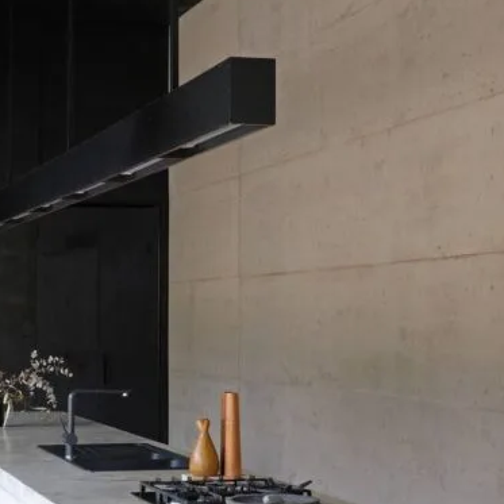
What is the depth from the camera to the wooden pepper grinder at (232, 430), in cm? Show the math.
Edge pixels: (229, 391), (231, 479)
Actual size across the view ≈ 28.9 cm
Size in pixels = √((231 - 229)² + (479 - 391)²) = 88 px
Focal length ≈ 1410 px
Depth = focal length × actual size / size in pixels = 1410 × 28.9 / 88 = 463.1 cm
